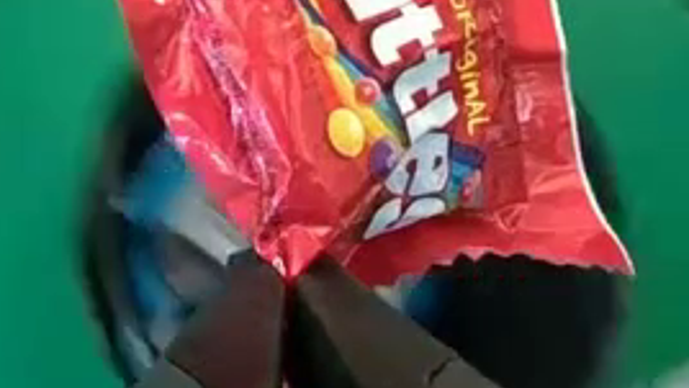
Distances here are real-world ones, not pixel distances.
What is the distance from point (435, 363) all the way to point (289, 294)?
0.02 m

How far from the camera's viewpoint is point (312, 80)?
104 mm

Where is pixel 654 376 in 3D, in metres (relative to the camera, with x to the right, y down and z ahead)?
(0.126, 0.075, 0.373)

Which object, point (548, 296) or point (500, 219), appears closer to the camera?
point (500, 219)

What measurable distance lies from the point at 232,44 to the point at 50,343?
222 mm

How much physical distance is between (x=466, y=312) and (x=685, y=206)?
6.70 inches

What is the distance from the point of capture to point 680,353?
1.250ft

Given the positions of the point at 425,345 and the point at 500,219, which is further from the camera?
the point at 500,219

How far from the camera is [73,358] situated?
0.29m

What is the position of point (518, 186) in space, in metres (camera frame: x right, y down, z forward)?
(0.023, -0.001, 0.120)

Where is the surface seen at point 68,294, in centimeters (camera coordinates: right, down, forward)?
(-10.1, 3.7, 29.6)

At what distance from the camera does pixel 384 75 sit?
4.30 inches

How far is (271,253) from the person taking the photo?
102mm

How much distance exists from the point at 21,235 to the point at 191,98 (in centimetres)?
22.1

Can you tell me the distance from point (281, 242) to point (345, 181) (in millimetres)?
11

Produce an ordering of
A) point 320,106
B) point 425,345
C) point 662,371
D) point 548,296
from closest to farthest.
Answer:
point 425,345, point 320,106, point 548,296, point 662,371

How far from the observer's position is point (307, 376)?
0.287ft

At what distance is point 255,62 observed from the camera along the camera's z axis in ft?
0.33

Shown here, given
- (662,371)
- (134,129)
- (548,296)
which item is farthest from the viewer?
(662,371)

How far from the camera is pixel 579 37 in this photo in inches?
16.32

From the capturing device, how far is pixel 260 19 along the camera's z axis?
10.2 cm

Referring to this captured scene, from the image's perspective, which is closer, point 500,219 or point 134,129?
point 500,219
